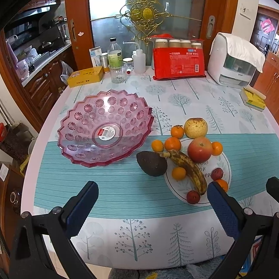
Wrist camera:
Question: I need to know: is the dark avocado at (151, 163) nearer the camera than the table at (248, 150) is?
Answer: Yes.

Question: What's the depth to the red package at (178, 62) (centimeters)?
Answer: Close to 52.0 cm.

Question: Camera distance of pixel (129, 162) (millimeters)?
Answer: That's 348 mm.

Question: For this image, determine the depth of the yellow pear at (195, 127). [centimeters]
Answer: The camera is 34.3 cm from the yellow pear at (195, 127).

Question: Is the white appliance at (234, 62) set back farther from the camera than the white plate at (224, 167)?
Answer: Yes.

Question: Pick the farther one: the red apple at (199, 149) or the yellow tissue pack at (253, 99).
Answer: That would be the yellow tissue pack.

